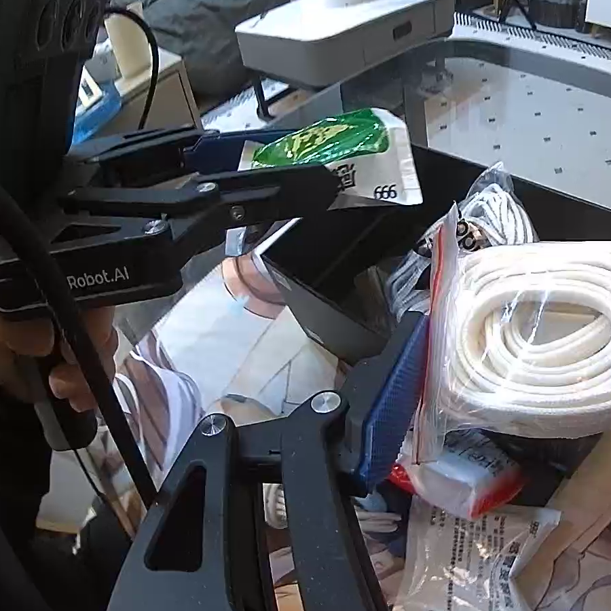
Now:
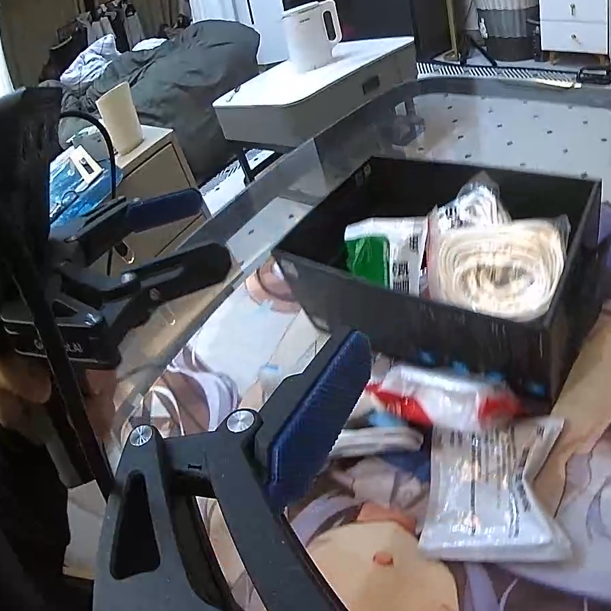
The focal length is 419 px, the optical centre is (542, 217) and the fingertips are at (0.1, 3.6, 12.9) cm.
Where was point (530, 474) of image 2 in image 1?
[515, 572]
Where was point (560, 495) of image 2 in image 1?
[544, 591]
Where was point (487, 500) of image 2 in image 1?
[466, 593]
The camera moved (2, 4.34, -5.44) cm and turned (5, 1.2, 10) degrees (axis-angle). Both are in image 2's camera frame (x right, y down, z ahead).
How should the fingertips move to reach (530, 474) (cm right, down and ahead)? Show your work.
In image 1: (515, 572)
Lens distortion: too large to triangulate
Estimated depth ~ 17.5 cm
Right of the camera ~ -0.6 cm
Down from the camera ~ 12.5 cm
Offset = (right, down, depth) - fingertips = (-0.6, 12.5, 17.5) - (0.1, 3.6, 12.9) = (-0.7, 8.9, 4.6) cm
Between the fingers? no
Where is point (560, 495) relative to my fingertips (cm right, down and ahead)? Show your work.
In image 1: (544, 591)
Lens distortion: too large to triangulate
Estimated depth ~ 17.3 cm
Right of the camera ~ 0.9 cm
Down from the camera ~ 13.8 cm
Offset = (right, down, depth) - fingertips = (0.9, 13.8, 17.3) - (0.1, 3.6, 12.9) = (0.8, 10.2, 4.4) cm
Between the fingers? no
